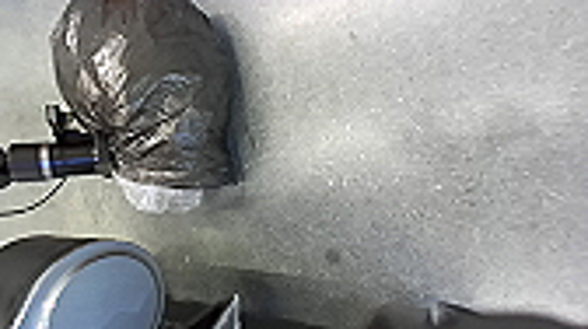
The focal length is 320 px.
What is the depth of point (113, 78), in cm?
42.4
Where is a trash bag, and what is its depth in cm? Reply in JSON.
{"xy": [141, 61], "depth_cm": 41.7}
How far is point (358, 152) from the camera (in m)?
0.423
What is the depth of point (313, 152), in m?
0.458
